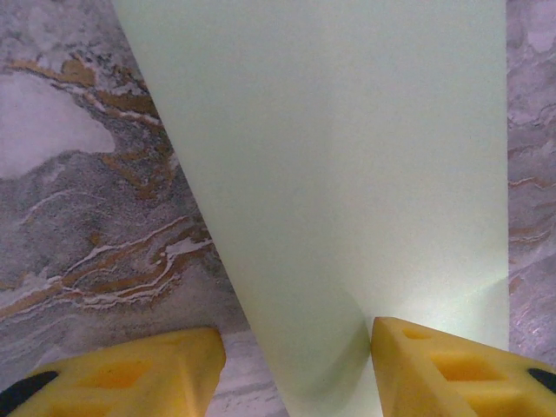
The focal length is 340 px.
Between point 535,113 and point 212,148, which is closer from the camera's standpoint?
point 212,148

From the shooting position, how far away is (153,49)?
2.52 inches

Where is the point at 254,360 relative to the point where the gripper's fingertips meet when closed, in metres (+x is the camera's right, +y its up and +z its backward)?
(-0.009, -0.008, -0.004)

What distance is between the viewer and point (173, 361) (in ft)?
0.228

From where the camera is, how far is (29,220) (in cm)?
6.7

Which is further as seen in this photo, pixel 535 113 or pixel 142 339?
pixel 535 113

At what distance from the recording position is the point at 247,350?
9.5 centimetres

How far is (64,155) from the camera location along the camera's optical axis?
0.216 ft

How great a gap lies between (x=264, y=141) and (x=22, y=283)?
0.194ft

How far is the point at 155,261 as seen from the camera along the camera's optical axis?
3.08 inches

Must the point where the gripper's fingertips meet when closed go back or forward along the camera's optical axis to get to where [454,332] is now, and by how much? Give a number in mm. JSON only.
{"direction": "forward", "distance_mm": 24}

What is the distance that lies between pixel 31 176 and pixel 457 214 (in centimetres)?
10.8

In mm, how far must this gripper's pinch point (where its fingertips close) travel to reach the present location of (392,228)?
42

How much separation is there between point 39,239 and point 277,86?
58 mm

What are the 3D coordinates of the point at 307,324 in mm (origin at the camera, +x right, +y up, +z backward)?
(7, -31, -92)

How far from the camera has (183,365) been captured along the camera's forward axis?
0.242 feet

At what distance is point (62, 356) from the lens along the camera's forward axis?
0.078 metres

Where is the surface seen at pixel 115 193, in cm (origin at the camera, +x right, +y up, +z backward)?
(-3.5, 0.3, -7.1)

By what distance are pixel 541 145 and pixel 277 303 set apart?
0.098 metres

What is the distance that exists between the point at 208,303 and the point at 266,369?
30 millimetres

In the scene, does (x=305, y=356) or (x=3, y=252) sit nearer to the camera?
(x=3, y=252)

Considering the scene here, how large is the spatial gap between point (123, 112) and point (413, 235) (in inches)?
3.16

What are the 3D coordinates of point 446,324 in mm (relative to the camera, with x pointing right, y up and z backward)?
(55, -39, -114)

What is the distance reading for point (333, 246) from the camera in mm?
88

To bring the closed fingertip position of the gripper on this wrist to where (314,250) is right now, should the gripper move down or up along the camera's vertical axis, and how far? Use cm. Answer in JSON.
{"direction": "up", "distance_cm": 2.4}
